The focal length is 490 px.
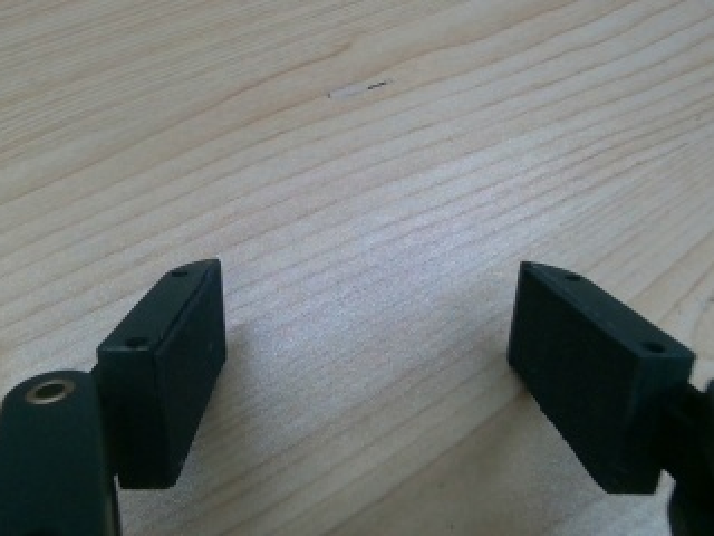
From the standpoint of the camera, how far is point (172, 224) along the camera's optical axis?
0.399 feet

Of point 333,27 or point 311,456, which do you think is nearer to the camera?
point 311,456

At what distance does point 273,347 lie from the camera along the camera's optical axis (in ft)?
0.353

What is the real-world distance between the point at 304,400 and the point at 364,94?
0.312 feet

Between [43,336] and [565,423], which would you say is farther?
[43,336]

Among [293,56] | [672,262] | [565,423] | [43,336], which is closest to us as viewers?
[565,423]

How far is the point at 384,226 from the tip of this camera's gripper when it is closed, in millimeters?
22

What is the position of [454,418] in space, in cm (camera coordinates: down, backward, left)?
(3.2, -10.3, -2.0)

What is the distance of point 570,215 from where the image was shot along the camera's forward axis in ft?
0.433

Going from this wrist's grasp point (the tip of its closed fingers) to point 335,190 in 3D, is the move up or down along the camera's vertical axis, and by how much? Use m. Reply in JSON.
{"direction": "up", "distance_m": 0.028}

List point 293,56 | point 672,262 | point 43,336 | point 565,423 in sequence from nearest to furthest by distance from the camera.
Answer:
point 565,423 → point 43,336 → point 672,262 → point 293,56

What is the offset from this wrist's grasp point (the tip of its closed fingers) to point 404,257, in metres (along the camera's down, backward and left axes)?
(-0.010, -0.008, -0.011)

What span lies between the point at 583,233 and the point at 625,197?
0.019m

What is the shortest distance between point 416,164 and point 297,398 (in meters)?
0.072

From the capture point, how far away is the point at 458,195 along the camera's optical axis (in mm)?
133

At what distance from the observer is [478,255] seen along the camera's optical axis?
123mm

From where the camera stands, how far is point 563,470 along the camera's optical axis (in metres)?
0.100

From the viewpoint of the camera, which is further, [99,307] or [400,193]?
[400,193]

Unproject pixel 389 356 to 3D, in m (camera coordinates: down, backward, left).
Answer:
(0.020, -0.109, -0.007)

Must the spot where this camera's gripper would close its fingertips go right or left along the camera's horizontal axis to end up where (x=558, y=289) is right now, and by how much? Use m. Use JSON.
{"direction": "right", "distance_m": 0.032}

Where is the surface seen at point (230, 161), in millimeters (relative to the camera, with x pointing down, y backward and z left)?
(-30, -133, 35)

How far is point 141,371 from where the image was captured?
0.062 m

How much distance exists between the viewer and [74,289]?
0.111m

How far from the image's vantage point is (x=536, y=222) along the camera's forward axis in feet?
0.427

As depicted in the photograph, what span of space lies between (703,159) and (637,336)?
0.105m

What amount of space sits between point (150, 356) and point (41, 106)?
4.73 inches

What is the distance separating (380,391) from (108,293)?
0.068 metres
